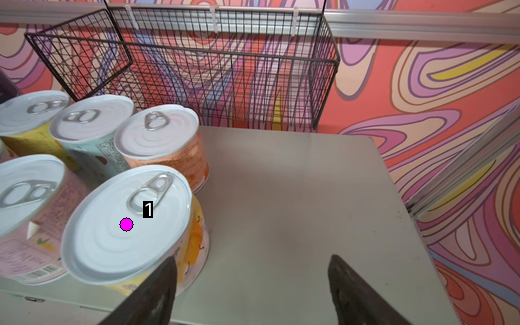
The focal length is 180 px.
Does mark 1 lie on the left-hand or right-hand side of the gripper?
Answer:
Left.
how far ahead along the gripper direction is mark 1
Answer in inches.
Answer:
1 inch.
